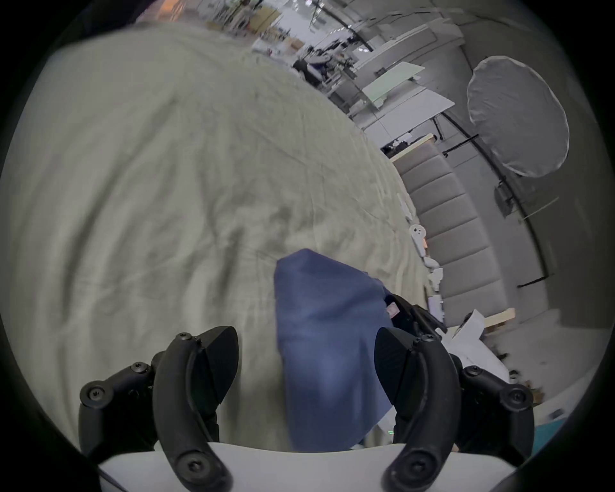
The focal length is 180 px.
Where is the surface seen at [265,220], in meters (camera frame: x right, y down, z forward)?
(-0.041, -0.025, 0.170)

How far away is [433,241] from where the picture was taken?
2.675ft

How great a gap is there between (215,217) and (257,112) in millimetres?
217

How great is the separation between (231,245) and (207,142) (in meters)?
0.117

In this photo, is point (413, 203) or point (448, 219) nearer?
point (448, 219)

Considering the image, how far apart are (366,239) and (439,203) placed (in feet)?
2.732

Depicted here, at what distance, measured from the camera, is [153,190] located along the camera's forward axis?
101 mm

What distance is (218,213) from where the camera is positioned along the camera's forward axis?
0.451 ft

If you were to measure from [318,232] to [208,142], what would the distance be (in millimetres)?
164

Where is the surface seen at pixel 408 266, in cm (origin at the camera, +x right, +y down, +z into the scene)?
(29.1, 5.8, 47.3)

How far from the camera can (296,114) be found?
0.333 m

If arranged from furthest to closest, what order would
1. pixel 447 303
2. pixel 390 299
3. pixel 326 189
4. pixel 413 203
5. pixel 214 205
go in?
pixel 413 203 > pixel 447 303 > pixel 326 189 > pixel 390 299 > pixel 214 205

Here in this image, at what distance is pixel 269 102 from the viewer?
10.86 inches

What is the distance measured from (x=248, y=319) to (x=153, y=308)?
68 mm

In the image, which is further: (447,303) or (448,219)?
(448,219)

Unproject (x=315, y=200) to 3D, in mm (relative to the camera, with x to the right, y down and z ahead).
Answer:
(11, -63, 244)

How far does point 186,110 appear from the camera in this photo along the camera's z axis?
14.1 centimetres

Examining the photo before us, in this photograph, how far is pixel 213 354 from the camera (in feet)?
0.244

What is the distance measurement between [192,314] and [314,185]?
22.7 centimetres

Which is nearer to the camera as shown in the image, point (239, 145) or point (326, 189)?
point (239, 145)

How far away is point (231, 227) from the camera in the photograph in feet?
0.464

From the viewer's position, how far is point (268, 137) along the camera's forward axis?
0.743 feet

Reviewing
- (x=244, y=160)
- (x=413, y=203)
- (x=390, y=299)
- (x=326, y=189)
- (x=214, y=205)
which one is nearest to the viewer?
(x=214, y=205)
